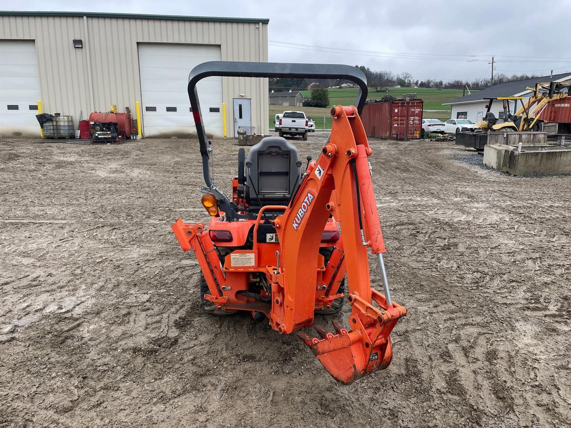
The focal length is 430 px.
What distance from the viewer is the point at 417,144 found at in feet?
76.0

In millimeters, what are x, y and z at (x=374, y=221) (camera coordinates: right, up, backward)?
(497, -41, -2418)

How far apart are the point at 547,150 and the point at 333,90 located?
2874cm

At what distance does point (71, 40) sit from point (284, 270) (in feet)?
70.4

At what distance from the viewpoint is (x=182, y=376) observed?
3.38 m

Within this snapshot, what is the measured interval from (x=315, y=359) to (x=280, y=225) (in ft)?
4.14

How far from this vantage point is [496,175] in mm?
13234

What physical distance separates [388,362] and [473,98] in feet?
144

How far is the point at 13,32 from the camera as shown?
19891mm

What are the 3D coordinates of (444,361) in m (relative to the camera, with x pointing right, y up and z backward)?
(1.35, -1.25, -3.64)

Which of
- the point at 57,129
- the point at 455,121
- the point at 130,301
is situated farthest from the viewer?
the point at 455,121

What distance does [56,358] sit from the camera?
3582mm

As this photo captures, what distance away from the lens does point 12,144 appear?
1803 cm

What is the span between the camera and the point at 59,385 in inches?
128

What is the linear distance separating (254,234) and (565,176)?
1312 centimetres

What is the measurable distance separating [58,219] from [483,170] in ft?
41.3

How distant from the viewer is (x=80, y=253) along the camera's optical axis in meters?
6.17

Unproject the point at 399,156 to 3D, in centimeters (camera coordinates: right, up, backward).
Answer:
(473, 239, -1792)

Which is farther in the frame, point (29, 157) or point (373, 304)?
point (29, 157)

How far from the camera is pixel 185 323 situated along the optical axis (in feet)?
13.9

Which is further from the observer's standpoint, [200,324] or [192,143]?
[192,143]

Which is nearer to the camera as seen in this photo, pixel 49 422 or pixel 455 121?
pixel 49 422

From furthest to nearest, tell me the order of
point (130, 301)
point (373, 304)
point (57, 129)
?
1. point (57, 129)
2. point (130, 301)
3. point (373, 304)
